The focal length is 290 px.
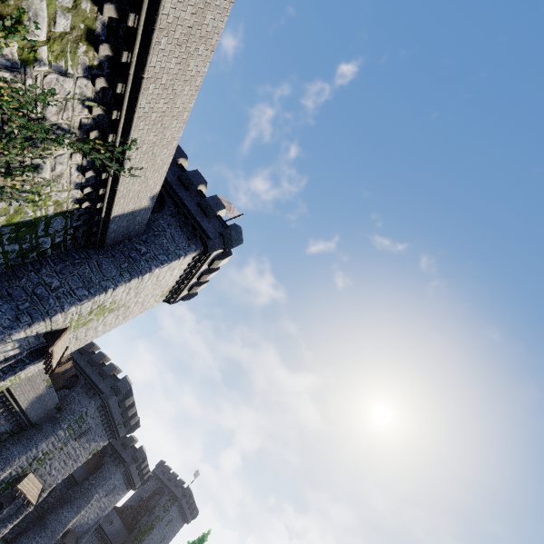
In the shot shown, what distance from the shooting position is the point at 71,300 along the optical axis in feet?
47.6

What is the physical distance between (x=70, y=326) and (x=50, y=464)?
27.1 metres

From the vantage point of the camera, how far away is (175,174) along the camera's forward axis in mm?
21635

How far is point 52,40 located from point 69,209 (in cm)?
729

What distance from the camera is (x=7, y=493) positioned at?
29.1 meters

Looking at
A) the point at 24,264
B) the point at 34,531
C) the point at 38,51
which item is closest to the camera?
the point at 38,51

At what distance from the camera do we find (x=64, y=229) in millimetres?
13763

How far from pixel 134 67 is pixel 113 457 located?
183 feet

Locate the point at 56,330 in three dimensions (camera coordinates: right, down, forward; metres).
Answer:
(-11.86, 3.17, 15.62)

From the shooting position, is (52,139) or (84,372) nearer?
(52,139)

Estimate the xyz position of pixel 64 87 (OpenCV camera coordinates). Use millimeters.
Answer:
(-6113, -5393, 8399)

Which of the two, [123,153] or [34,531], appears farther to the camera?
[34,531]

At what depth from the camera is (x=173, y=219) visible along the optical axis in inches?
796

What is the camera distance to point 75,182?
11733mm

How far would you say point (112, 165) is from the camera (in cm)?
1154

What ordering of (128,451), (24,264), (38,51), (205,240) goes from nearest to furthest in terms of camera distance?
(38,51) < (24,264) < (205,240) < (128,451)

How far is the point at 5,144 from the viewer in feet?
28.4

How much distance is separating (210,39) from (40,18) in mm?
4768

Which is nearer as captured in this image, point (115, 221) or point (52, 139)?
point (52, 139)

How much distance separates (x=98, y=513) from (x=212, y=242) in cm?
5273

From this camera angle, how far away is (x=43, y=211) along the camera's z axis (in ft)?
39.1

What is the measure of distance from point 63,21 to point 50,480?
147 ft

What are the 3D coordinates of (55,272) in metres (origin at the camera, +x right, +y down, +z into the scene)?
(-11.20, 0.00, 14.69)
